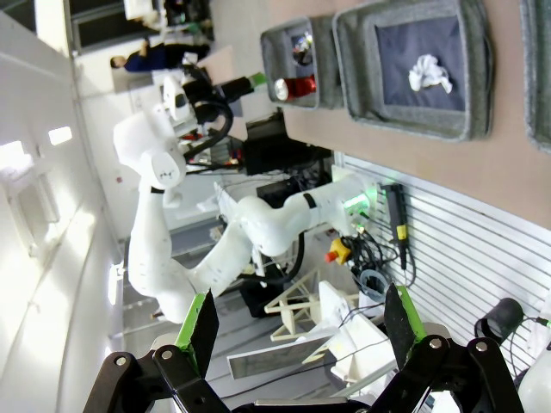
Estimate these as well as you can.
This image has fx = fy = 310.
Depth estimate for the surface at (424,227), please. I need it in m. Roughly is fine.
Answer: 0.8 metres.
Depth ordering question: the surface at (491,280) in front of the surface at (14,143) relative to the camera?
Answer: Yes.
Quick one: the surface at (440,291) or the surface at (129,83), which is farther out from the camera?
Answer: The surface at (129,83).
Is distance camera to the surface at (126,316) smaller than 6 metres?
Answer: Yes.
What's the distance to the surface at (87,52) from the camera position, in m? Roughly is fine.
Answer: 4.7 metres.
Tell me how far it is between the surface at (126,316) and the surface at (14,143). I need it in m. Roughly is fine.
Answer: 2.9 metres.
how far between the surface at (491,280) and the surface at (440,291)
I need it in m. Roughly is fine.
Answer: 0.2 metres.
